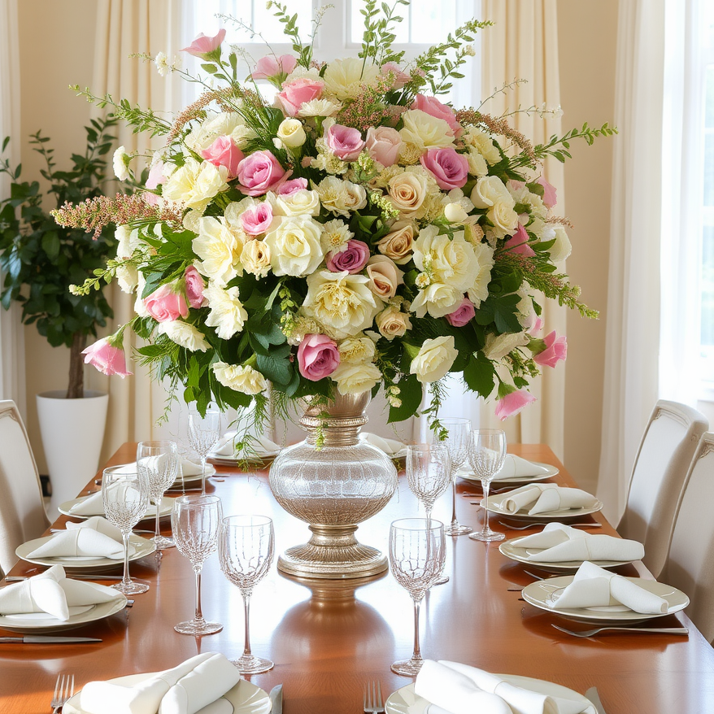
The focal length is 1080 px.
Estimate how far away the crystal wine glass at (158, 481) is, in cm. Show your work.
Endpoints: (157, 440), (157, 550)
Physical span ≈ 20.4 cm
Span in pixels = 550 − 440 = 110 px
Depth = focal length × physical span / span in pixels = 1080 × 20.4 / 110 = 200.3 cm
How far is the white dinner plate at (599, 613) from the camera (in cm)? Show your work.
Endpoints: (521, 597), (688, 603)
Physical span ≈ 25.8 cm
Span in pixels = √((688 − 521)² + (603 − 597)²) = 167 px
Depth = focal length × physical span / span in pixels = 1080 × 25.8 / 167 = 166.9 cm
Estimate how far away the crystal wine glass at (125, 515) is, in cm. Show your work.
Endpoints: (117, 468), (130, 595)
Physical span ≈ 20.3 cm
Span in pixels = √((130 − 117)² + (595 − 468)²) = 128 px
Depth = focal length × physical span / span in pixels = 1080 × 20.3 / 128 = 171.3 cm
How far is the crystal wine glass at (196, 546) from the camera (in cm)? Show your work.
Endpoints: (195, 497), (197, 636)
Physical span ≈ 20.0 cm
Span in pixels = √((197 − 195)² + (636 − 497)²) = 139 px
Depth = focal length × physical span / span in pixels = 1080 × 20.0 / 139 = 155.4 cm
